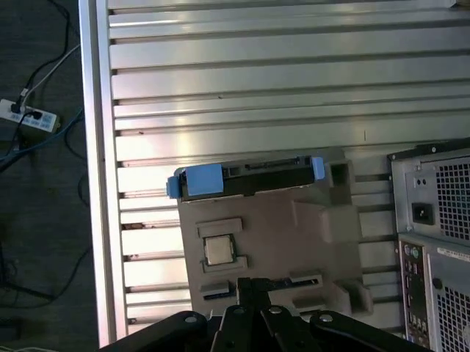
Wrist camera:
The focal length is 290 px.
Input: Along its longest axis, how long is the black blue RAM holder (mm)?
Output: ~113 mm.
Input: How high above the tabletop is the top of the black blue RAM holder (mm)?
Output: ~166 mm.
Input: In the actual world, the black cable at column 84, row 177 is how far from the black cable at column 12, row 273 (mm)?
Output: ~484 mm.
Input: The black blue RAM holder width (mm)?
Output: ~25 mm.
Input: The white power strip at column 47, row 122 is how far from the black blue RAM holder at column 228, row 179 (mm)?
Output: ~1244 mm.
